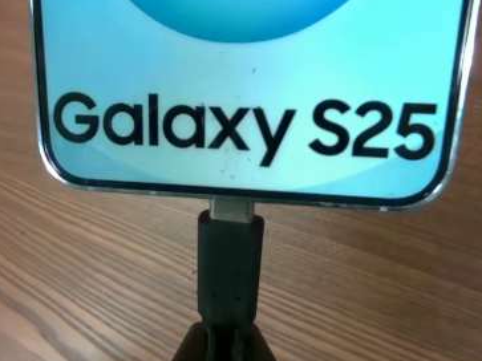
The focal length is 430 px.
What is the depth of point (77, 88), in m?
0.075
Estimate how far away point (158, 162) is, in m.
0.077
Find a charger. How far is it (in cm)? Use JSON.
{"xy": [230, 259], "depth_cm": 8.8}
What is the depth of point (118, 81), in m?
0.074
